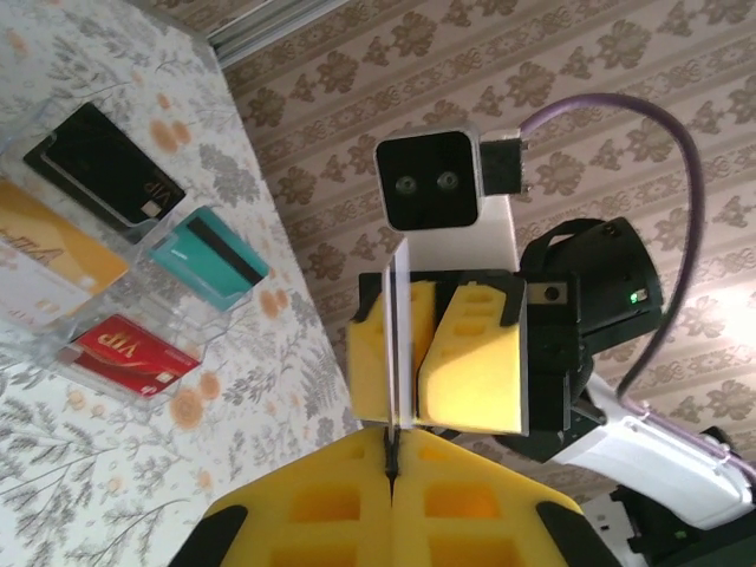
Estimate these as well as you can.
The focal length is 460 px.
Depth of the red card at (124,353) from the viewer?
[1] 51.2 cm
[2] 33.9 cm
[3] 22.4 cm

[2]

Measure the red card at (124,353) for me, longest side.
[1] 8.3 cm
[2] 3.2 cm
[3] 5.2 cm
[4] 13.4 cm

[1]

